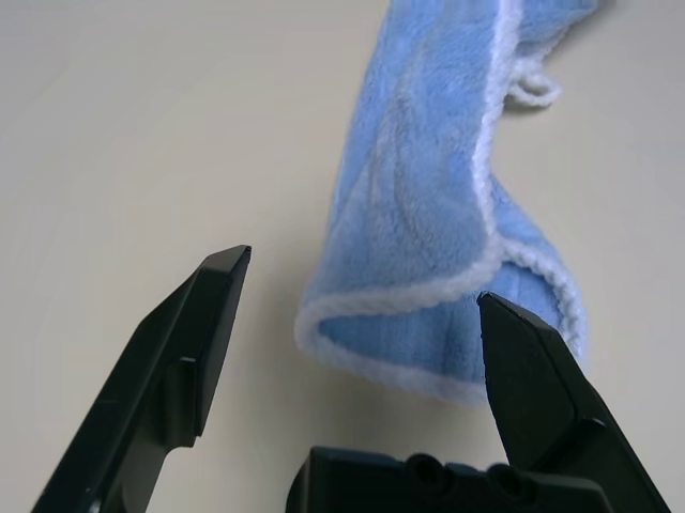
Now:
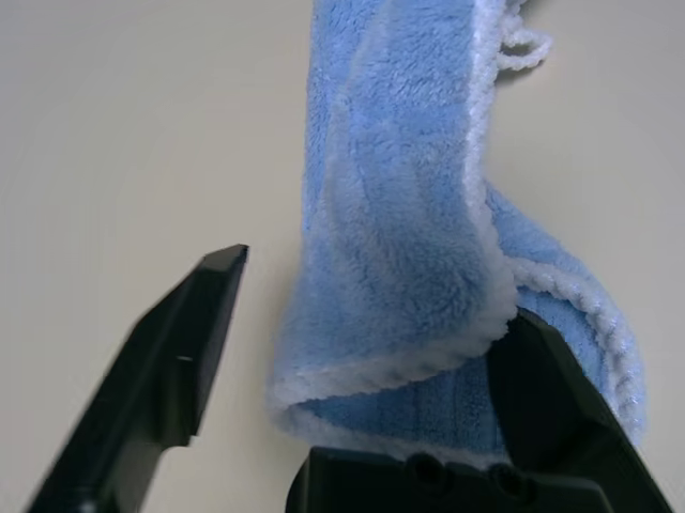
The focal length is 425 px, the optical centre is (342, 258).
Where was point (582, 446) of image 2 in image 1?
on the gripper
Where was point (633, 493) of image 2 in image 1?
on the gripper
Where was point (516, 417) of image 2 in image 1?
on the gripper
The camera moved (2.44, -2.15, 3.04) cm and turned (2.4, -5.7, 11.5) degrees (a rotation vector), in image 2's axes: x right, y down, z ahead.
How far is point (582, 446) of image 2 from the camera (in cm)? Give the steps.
In image 1: it moves with the camera, so can't triangulate
Estimated depth: about 7.9 cm
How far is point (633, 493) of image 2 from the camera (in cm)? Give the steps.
In image 1: it moves with the camera, so can't triangulate
Estimated depth: about 7.2 cm
